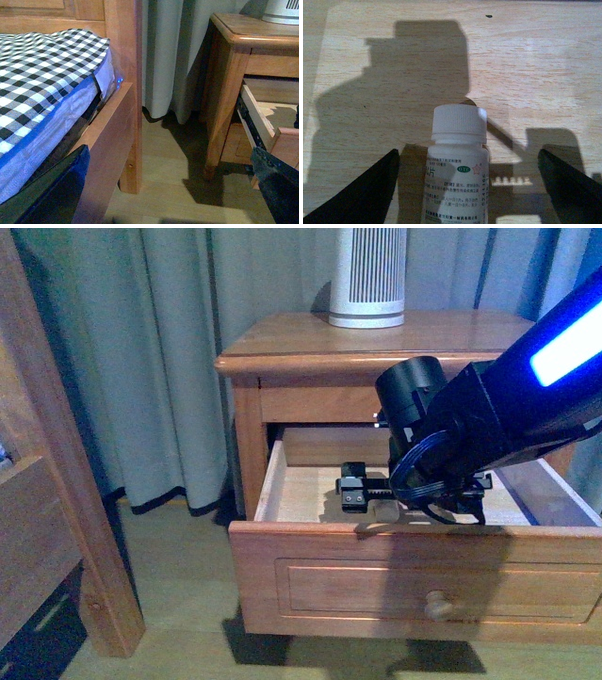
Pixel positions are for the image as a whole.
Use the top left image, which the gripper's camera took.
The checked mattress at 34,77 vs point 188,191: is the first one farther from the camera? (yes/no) no
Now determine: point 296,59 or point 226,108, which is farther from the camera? point 226,108
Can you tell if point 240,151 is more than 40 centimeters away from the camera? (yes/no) yes
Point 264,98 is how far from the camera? 49.1 centimeters
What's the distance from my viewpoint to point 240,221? 58.0 centimeters
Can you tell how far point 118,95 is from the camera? 37.7 centimeters
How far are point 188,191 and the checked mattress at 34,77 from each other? 58.7 centimeters
